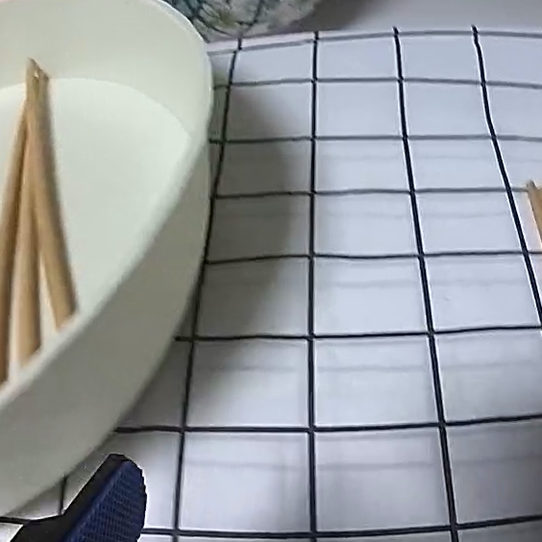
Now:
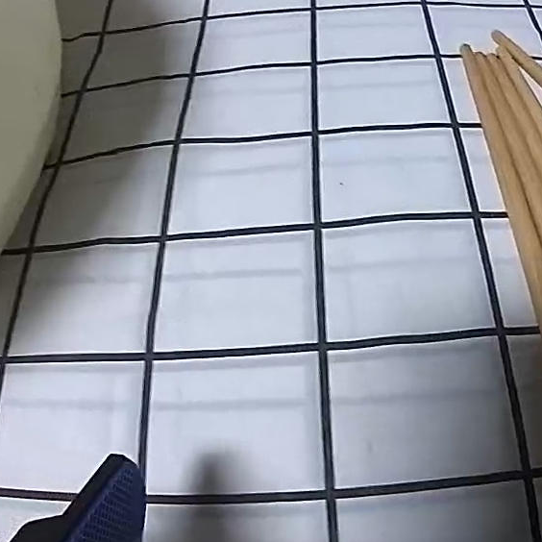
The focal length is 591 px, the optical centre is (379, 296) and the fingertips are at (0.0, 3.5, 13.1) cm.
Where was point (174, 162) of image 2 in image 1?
[311, 274]
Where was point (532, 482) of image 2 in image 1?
out of view
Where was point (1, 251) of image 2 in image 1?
[173, 337]
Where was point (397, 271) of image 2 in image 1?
[489, 370]
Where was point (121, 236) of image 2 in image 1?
[276, 334]
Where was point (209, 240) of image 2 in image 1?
[348, 341]
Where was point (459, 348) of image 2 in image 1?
[535, 426]
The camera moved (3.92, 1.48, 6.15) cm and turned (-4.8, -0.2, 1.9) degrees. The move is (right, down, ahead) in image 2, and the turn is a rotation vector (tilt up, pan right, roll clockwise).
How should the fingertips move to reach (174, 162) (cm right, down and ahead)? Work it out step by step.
In image 1: (311, 274)
Lens distortion: too large to triangulate
Depth: about 18.5 cm
Right of the camera: about -6.8 cm
Down from the camera: about -4.5 cm
Offset = (right, down, depth) - fingertips = (-6.8, -4.5, 18.5) - (0.0, 3.5, 13.1) = (-6.8, -8.0, 5.4) cm
Would closing now pinch that exact spot? no
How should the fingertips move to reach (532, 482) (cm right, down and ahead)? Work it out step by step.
In image 1: out of view, so can't triangulate
Depth: about 13.4 cm
Right of the camera: about 3.7 cm
Down from the camera: about 4.5 cm
Offset = (right, down, depth) - fingertips = (3.7, 4.5, 13.4) - (0.0, 3.5, 13.1) = (3.7, 1.0, 0.3) cm
Would closing now pinch that exact spot? maybe
